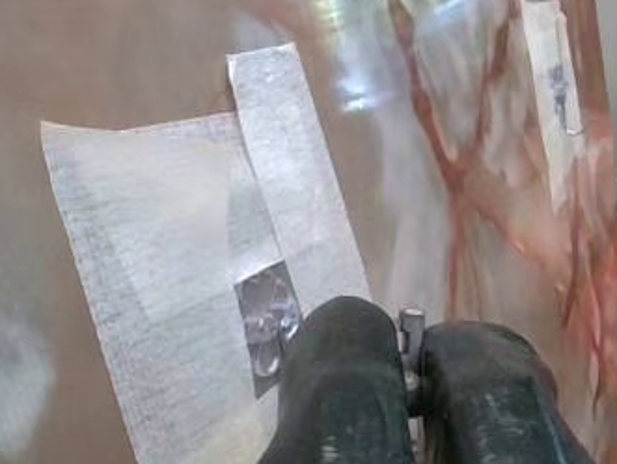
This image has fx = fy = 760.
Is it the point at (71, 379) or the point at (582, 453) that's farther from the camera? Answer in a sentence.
As for the point at (71, 379) and the point at (582, 453), the farther away is the point at (71, 379).
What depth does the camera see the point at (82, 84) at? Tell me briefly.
The depth of the point at (82, 84) is 5.1 inches.
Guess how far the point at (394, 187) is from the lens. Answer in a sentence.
Looking through the camera, the point at (394, 187) is about 8.7 inches away.
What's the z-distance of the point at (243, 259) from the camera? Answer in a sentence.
The point at (243, 259) lies at roughly 6.2 inches from the camera.
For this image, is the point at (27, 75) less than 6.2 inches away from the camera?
yes
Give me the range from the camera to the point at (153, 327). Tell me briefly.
The point at (153, 327) sits 5.3 inches from the camera.
